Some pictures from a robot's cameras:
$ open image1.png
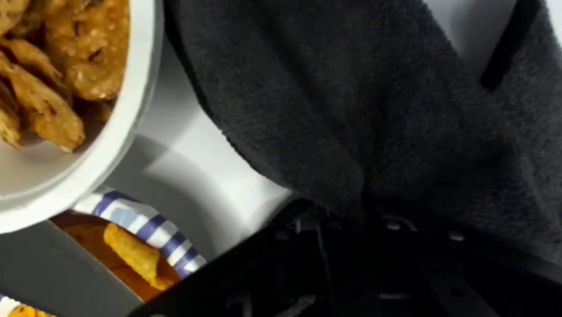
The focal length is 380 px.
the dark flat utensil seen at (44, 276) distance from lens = 16 cm
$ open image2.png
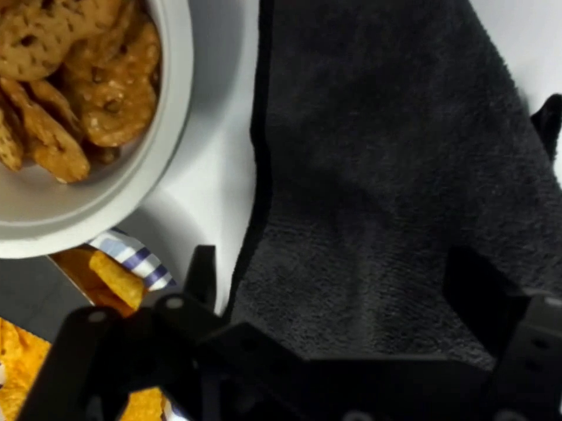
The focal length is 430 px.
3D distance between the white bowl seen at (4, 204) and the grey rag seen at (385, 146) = 17 cm
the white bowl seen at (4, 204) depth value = 18 cm
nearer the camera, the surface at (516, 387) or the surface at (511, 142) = the surface at (516, 387)
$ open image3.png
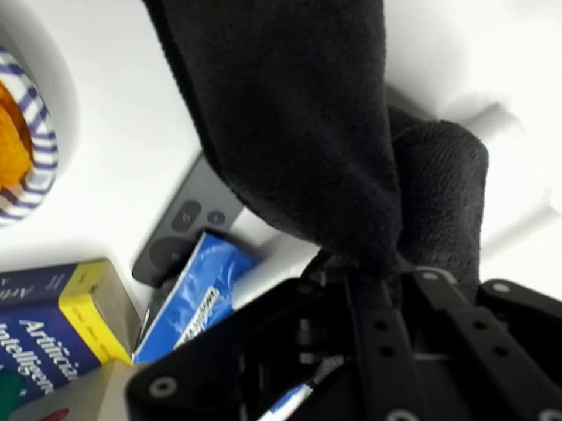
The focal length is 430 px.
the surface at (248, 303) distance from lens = 11 cm
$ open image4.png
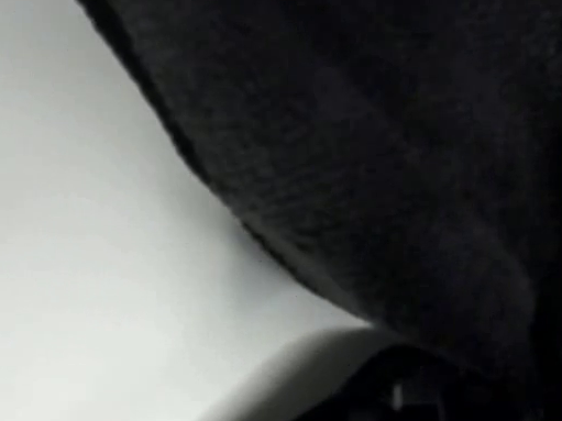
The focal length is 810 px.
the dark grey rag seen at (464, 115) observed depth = 15 cm
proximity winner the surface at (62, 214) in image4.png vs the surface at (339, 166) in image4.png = the surface at (339, 166) in image4.png
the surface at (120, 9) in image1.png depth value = 15 cm
